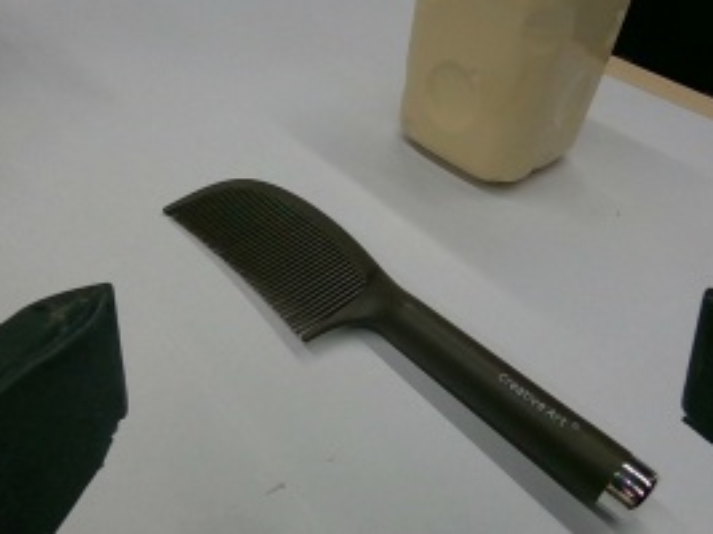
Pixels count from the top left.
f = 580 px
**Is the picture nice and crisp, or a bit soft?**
It's a bit soft and grainy, though the main shapes are still clear.

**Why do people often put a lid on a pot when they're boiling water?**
A lid traps heat, so the water comes to the boil faster.

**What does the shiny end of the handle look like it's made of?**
It looks like polished metal, or plastic with a chrome finish.

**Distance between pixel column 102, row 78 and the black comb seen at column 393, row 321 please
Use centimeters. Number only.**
26.2

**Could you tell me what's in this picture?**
A dark comb with a long handle lies on a pale surface near a cream-coloured container, with dark gripper fingers showing at the left and right edges.

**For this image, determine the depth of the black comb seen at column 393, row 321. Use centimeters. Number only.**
21.3

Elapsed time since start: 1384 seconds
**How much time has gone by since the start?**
1384 seconds

